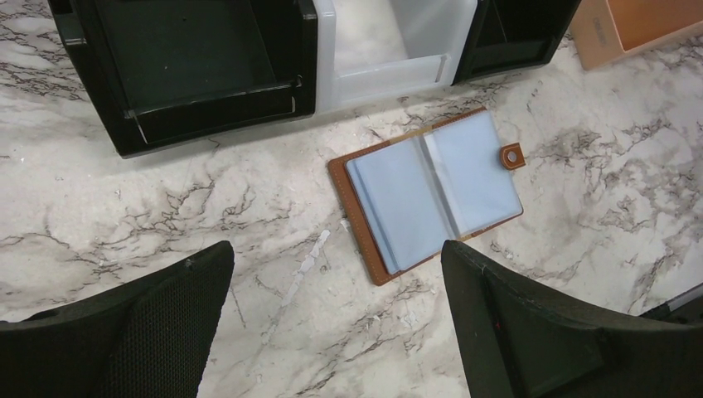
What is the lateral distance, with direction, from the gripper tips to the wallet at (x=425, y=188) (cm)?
right by 6.6
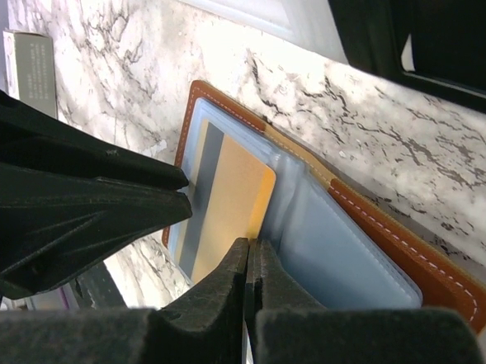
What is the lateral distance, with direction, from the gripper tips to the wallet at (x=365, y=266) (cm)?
right by 3.7
